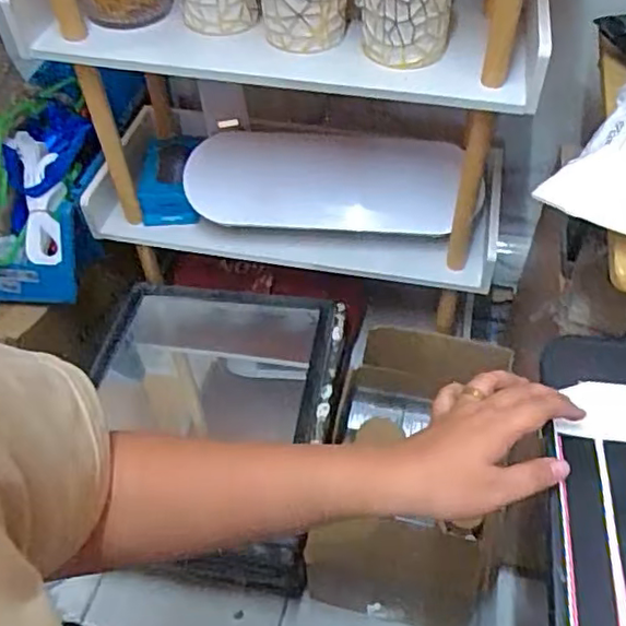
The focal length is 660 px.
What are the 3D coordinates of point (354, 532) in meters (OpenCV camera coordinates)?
(0.062, 0.291, 0.928)

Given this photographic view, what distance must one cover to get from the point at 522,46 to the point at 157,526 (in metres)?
0.552

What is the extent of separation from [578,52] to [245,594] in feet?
3.361

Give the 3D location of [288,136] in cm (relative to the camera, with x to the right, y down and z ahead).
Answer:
(-3.1, -25.9, 93.5)

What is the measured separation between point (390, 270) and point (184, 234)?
0.308 m

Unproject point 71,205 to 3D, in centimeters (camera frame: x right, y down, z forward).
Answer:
(-34.0, -15.9, 96.9)

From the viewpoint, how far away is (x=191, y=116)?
1.062m

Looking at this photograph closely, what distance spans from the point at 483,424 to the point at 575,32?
2.706 feet

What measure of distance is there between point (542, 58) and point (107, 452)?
51.8 centimetres

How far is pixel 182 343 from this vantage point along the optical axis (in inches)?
44.57

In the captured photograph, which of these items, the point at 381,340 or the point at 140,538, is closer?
the point at 140,538

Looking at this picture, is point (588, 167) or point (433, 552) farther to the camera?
point (433, 552)

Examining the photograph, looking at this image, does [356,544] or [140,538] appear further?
[356,544]

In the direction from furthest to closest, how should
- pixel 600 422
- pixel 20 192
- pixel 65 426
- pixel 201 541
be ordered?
pixel 20 192 → pixel 600 422 → pixel 201 541 → pixel 65 426

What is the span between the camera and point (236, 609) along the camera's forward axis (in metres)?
1.096

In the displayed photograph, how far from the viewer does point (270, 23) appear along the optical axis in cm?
70.8

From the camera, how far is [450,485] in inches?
16.82

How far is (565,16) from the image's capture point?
39.13 inches

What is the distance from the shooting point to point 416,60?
27.75 inches

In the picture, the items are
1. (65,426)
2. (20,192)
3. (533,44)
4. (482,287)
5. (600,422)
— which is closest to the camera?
(65,426)

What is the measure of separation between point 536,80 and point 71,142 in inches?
29.78

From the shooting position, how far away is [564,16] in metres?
0.995

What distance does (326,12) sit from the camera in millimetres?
688
